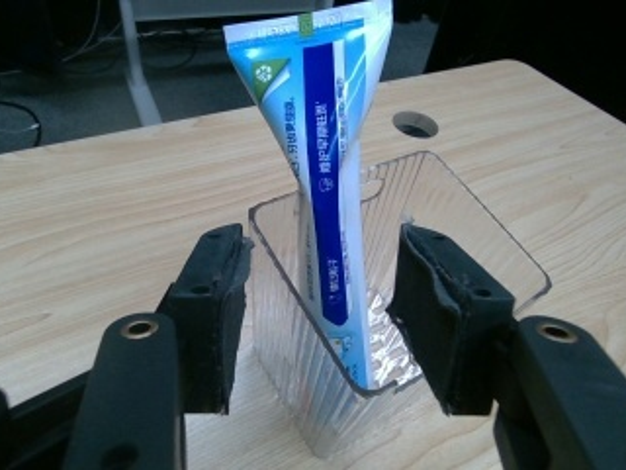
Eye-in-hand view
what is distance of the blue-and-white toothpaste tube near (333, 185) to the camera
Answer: 15.1 cm
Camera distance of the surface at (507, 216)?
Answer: 38.0 cm
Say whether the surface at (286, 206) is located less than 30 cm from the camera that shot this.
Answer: yes
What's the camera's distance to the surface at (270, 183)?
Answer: 36.7 cm
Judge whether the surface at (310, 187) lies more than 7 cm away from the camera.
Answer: yes
